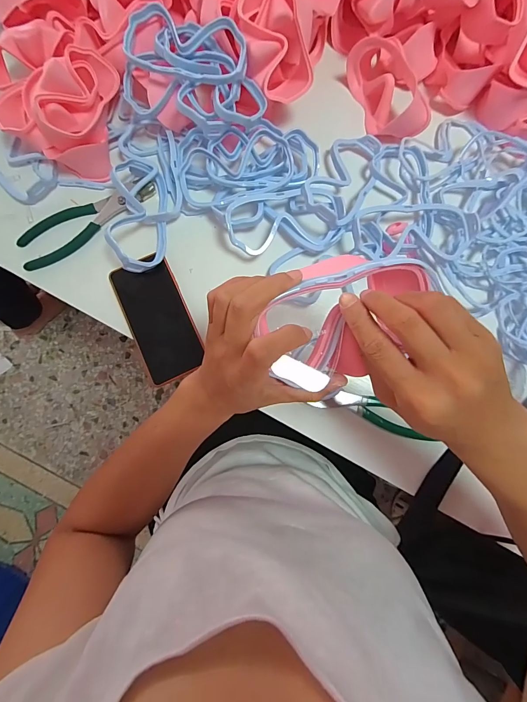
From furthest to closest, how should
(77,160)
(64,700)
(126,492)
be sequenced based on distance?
(77,160) → (126,492) → (64,700)

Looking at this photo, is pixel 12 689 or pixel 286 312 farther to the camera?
pixel 286 312

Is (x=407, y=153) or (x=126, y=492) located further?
(x=407, y=153)

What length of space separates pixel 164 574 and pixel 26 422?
1.215 metres

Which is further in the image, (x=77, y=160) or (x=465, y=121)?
(x=465, y=121)

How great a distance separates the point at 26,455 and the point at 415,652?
1.323 meters

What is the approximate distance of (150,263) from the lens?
413mm

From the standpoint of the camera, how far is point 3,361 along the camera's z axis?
3.889 ft

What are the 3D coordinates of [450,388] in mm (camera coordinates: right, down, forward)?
(100, 16, 194)

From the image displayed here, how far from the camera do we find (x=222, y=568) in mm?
253

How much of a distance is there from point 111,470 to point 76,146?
1.368 ft

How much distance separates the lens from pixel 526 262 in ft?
1.487

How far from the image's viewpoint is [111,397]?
1195 mm

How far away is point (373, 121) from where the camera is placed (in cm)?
46.1

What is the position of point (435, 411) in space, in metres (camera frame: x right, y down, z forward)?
(0.092, 0.029, 0.197)

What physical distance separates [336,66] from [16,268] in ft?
1.802

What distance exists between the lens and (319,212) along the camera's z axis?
403mm

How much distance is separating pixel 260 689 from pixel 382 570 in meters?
0.128

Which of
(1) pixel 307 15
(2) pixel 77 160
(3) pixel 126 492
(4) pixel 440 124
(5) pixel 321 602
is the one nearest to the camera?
(5) pixel 321 602

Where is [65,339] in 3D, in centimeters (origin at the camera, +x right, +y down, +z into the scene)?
(-74.0, -6.3, 120.7)

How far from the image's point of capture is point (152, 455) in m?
0.302

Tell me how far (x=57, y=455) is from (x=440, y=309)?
4.365ft

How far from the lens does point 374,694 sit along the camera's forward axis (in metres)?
0.202
